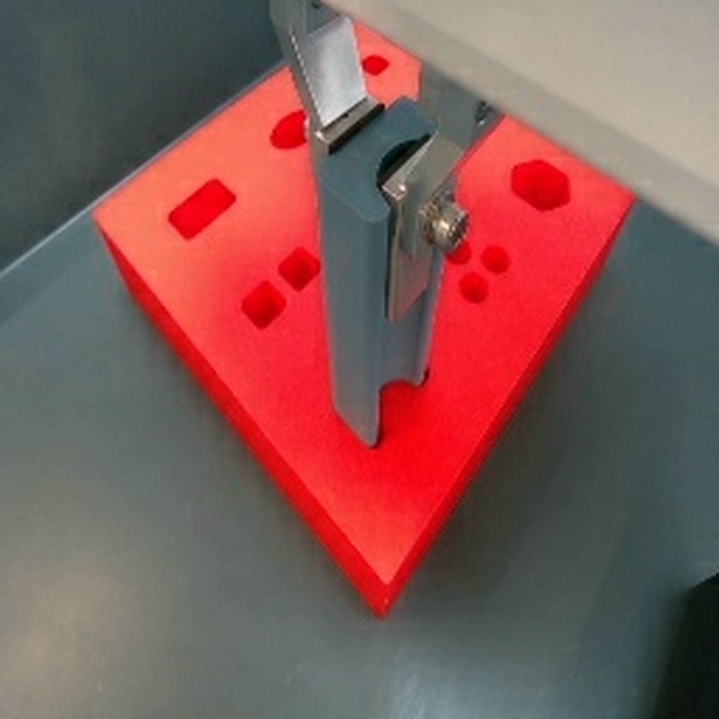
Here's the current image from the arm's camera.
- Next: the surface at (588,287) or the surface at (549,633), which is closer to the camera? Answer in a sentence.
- The surface at (588,287) and the surface at (549,633) differ in depth, and the closer of them is the surface at (549,633).
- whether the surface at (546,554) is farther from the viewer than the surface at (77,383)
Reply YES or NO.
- NO.
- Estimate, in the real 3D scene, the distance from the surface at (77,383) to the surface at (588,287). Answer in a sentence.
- The segment joining the surface at (77,383) and the surface at (588,287) has a length of 314 millimetres.
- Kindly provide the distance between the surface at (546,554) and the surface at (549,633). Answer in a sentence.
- distance from the surface at (546,554) to the surface at (549,633) is roughly 27 millimetres
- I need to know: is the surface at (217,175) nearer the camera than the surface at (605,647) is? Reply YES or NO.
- NO.
